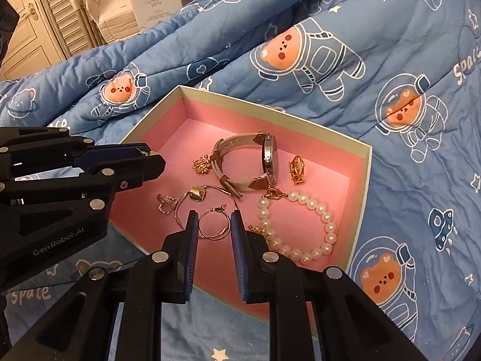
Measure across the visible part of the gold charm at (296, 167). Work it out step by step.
Actual span ≈ 2.6 cm
Edge pixels: (296, 155), (296, 184)
Apparent span = 184 - 155 = 29 px
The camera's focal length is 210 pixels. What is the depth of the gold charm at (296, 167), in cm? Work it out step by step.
Depth = focal length × actual span / apparent span = 210 × 2.6 / 29 = 18.8 cm
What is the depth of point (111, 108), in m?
0.24
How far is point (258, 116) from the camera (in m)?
0.19
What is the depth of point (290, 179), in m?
0.19
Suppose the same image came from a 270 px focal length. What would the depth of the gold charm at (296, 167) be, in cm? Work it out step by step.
Depth = focal length × actual span / apparent span = 270 × 2.6 / 29 = 24.2 cm
